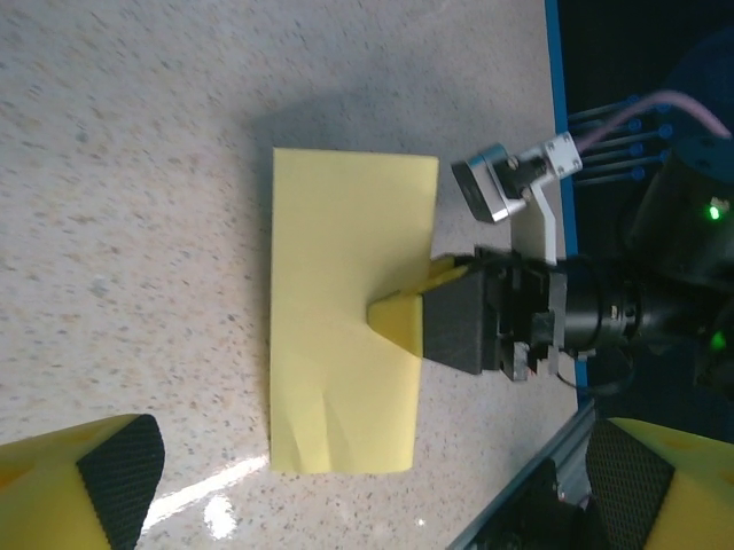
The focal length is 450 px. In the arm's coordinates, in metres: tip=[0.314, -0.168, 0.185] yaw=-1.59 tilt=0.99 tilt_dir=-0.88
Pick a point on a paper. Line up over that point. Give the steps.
Paper: pixel (352, 212)
Spot straight below the gripper: (95, 371)
Error right in the picture ≈ 0.105 m
Error up in the picture ≈ 0.085 m
Picture right, in the arm's axes = (cos(yaw), sin(yaw)) = (cos(-1.59), sin(-1.59)) = (-0.019, -1.000)
Picture up, in the arm's axes = (-sin(yaw), cos(yaw)) = (1.000, -0.019)
Move = error right * picture right + error up * picture up = 0.105 * (-0.019, -1.000) + 0.085 * (1.000, -0.019) = (0.083, -0.107) m
Goal = tip + move = (0.314, -0.168) + (0.083, -0.107) = (0.397, -0.275) m
Distance to move = sqrt(0.083^2 + (-0.107)^2) = 0.135 m
Lined up to begin with (within 0.02 m)? 0.135 >= 0.02, so no
